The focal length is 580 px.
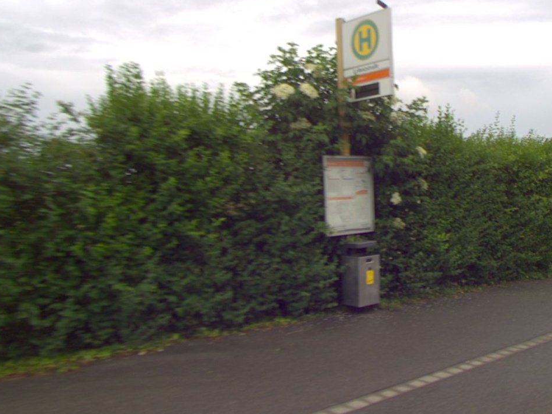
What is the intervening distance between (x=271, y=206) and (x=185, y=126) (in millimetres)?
1225

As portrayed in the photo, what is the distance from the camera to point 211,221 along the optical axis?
676 cm

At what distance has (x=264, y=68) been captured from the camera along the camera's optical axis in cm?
667

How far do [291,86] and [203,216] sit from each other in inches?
84.7

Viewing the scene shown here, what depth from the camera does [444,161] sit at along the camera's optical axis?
298 inches

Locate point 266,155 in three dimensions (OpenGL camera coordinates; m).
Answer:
(-0.08, 0.55, -6.35)

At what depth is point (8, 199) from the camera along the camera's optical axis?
4.61 metres

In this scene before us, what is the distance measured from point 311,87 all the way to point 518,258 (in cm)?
494

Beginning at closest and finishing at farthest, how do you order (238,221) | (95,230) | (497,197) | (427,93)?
1. (95,230)
2. (238,221)
3. (427,93)
4. (497,197)

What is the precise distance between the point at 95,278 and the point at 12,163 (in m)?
1.12

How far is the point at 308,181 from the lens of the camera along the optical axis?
6270 mm

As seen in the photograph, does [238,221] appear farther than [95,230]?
Yes

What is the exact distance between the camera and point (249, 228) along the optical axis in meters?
5.93

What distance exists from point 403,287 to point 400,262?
0.49 m

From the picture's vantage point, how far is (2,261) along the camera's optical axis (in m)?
4.76

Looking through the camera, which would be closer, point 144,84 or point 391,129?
point 144,84

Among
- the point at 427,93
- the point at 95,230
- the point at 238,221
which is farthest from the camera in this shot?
the point at 427,93

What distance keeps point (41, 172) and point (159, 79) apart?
1444mm

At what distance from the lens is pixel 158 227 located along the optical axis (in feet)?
17.1

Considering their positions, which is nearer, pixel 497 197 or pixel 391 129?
pixel 391 129

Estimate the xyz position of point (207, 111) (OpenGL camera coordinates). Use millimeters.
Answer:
(-630, 867, -5581)

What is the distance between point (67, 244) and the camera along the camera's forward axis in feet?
15.9

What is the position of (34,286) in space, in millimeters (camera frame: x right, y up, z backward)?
(-1959, -629, -4987)
